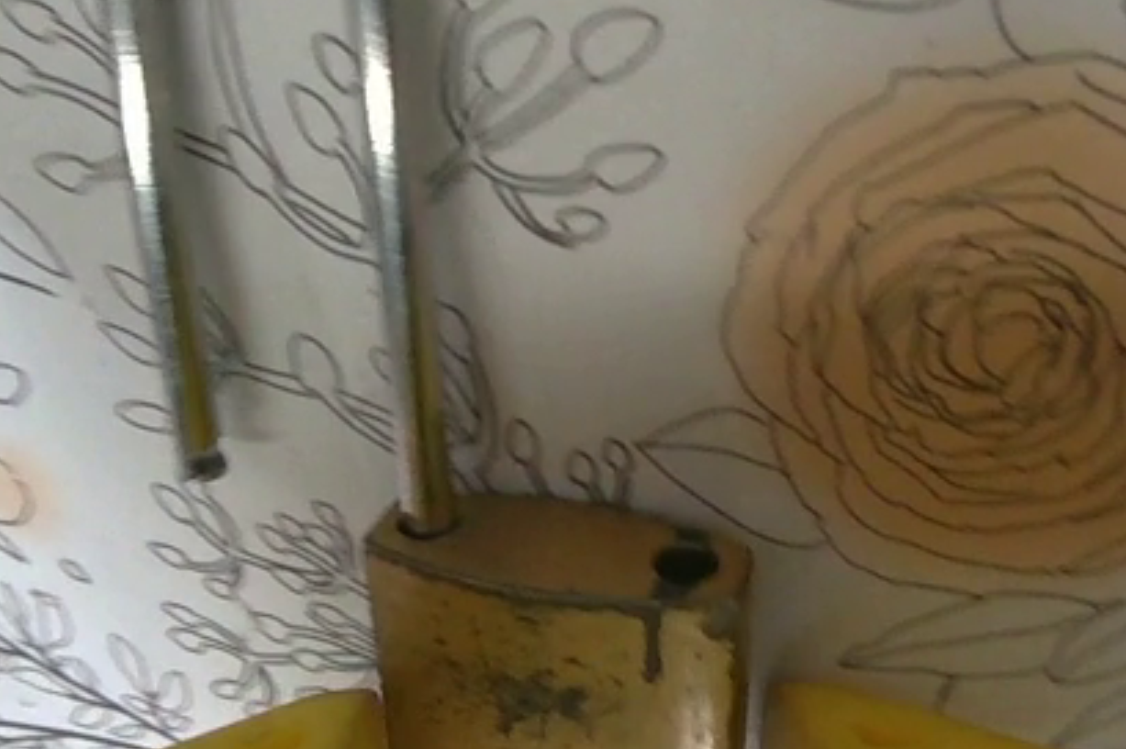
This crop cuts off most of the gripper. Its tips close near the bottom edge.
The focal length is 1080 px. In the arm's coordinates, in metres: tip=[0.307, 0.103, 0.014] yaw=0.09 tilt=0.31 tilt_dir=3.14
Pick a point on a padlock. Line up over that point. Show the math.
Padlock: at (563, 640)
Spot straight below the gripper: (580, 739)
Gap right in the image ≈ 0.002 m
Gap up in the image ≈ 0.017 m
Image right, in the arm's axes = (cos(yaw), sin(yaw)) = (cos(0.09), sin(0.09)) = (0.996, 0.090)
Image up, in the arm's axes = (-sin(yaw), cos(yaw)) = (-0.090, 0.996)
Move = gap right × image right + gap up × image up = 0.002 × (0.996, 0.090) + 0.017 × (-0.090, 0.996) = (0.000, 0.017) m
Target = tip + move = (0.307, 0.103) + (0.000, 0.017) = (0.307, 0.120) m
Length of the move = √(0.000² + 0.017²) = 0.017 m
Lined up before moving (within 0.02 m)? 0.017 < 0.02, so yes
